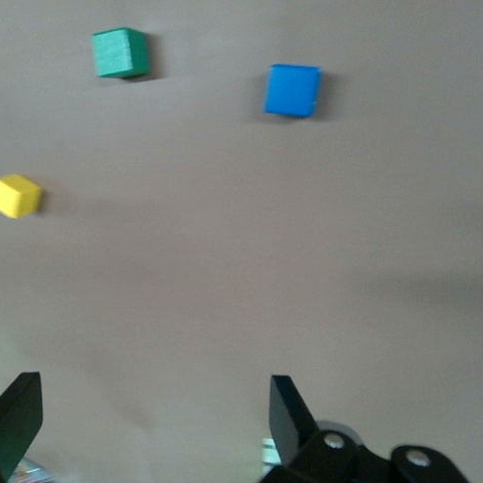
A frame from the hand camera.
To make the blue cube @ (294, 85)'s bounding box enclose the green cube @ (121, 54) as well, do you extend it on the right or left side?
Options: left | right
left
If the green cube @ (121, 54) and the blue cube @ (294, 85) were packed in a box in reverse order from how the photo shows them, which side would the green cube @ (121, 54) be on, left or right?
Options: right | left
right
